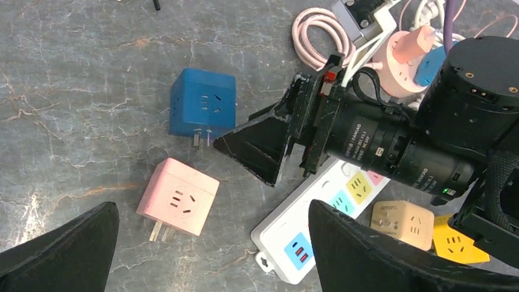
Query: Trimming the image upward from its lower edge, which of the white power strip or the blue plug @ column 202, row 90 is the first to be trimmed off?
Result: The white power strip.
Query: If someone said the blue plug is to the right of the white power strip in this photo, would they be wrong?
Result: Yes.
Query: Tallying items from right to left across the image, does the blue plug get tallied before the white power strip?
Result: No.
